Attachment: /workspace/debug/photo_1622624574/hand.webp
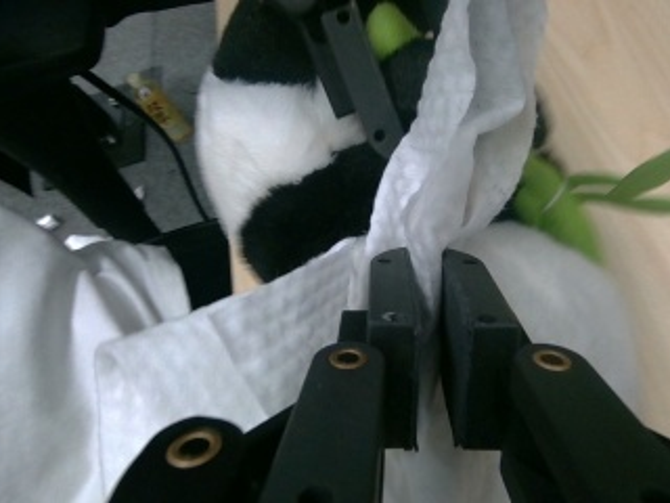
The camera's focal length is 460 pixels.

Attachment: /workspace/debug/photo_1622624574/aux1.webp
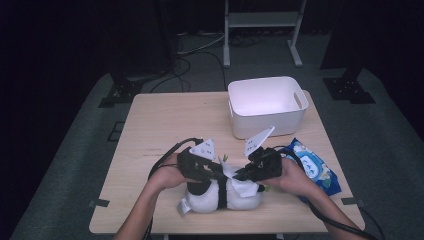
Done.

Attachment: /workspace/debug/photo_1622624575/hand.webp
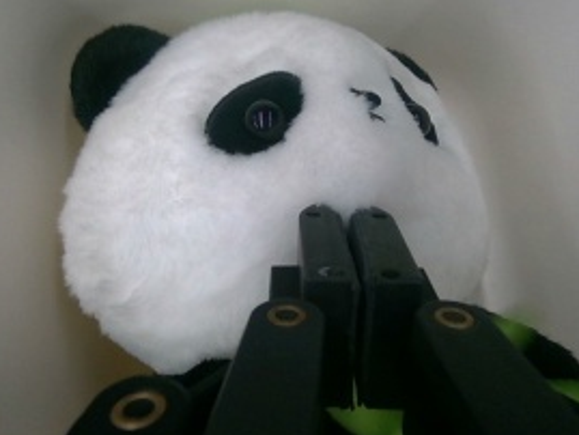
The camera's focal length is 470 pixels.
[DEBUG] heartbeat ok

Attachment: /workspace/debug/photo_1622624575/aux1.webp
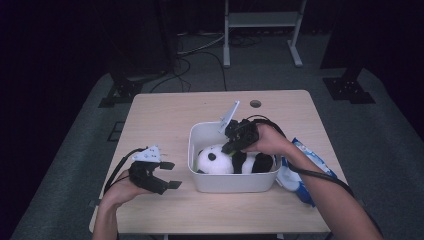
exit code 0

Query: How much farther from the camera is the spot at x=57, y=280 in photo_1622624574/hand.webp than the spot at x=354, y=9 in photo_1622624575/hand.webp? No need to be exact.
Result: 179 mm
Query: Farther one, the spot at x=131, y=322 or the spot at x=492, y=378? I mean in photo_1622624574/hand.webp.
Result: the spot at x=131, y=322
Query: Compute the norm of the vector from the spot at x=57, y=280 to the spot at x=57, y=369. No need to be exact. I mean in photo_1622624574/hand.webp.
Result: 70 mm
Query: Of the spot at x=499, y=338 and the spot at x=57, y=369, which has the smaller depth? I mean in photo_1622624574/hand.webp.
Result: the spot at x=499, y=338
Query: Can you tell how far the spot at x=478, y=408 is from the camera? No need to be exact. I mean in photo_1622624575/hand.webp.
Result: 53 mm
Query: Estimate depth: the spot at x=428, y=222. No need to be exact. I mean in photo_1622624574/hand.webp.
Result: 99 mm
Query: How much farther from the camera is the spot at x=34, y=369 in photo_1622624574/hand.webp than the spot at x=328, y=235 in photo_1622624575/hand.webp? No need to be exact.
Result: 225 mm
